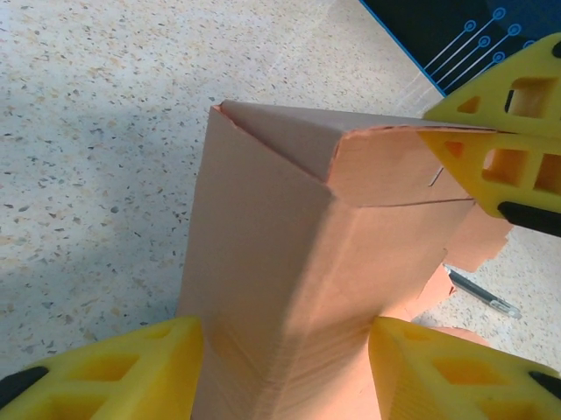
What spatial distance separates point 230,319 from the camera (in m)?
0.082

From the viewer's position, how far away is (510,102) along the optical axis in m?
0.099

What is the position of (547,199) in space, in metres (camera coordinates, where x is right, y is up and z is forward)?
(0.073, 0.003, 0.092)

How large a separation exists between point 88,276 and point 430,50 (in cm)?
69.6

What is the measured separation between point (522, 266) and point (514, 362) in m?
0.392

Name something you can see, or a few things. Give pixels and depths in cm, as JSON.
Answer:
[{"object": "dark stick", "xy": [479, 295], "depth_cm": 28.4}]

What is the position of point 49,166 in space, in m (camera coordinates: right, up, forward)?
(-0.097, 0.018, 0.141)

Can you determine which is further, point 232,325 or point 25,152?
point 25,152

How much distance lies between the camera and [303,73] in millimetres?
325

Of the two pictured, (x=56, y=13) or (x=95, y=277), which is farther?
(x=56, y=13)

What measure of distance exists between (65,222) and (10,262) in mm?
23

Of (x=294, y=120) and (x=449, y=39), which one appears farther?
(x=449, y=39)

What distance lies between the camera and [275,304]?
0.228ft

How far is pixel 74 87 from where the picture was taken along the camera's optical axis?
169mm

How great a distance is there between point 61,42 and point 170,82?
5.8 cm

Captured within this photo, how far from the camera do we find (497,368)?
0.208 ft

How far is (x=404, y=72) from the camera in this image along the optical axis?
0.527m

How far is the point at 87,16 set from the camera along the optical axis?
0.201 metres
